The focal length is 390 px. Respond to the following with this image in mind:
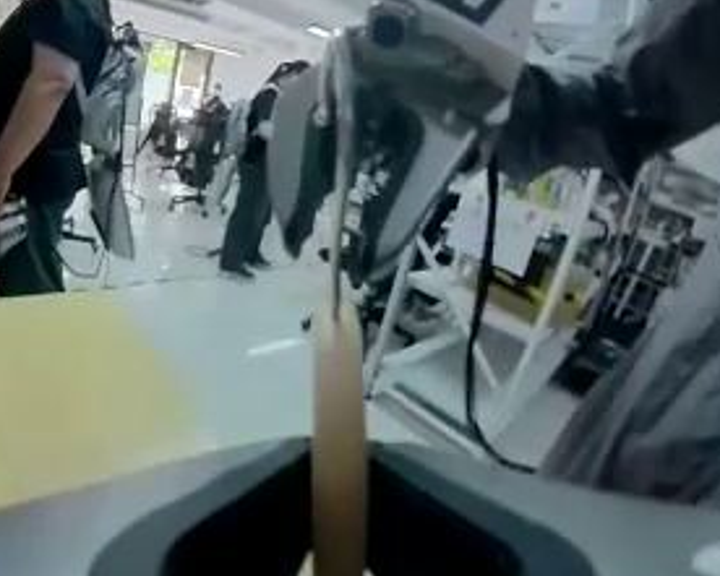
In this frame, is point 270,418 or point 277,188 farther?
point 270,418

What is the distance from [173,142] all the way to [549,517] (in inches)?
178.59

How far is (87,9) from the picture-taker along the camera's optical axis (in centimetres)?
71.8

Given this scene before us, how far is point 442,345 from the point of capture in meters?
1.828

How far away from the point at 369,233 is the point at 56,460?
1.252ft

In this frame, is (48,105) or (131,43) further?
(131,43)

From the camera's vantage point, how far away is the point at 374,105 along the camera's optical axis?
0.199m

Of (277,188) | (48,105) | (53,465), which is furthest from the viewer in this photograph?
(48,105)

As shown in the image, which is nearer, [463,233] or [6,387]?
[6,387]

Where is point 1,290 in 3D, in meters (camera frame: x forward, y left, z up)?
(0.852, 1.004, -0.026)

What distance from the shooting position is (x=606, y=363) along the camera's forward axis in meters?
2.147

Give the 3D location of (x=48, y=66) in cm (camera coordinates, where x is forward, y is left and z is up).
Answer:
(68.3, 74.1, 52.4)

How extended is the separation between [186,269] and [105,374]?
7.027 ft

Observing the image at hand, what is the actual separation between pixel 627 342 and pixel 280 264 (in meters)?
2.378

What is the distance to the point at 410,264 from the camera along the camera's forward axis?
1.506m

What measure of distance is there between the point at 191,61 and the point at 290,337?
3.793 meters

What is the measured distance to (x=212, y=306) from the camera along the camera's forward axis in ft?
6.865

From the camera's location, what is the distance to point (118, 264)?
2205mm

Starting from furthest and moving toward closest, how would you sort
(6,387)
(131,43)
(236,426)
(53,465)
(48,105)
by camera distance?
(236,426) > (131,43) > (48,105) > (6,387) > (53,465)

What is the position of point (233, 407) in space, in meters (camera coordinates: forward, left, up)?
(1.437, 0.481, -0.469)

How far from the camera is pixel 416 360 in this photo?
1.677 meters

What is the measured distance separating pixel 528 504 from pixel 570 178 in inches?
53.58

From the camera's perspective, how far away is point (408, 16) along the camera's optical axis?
0.174m
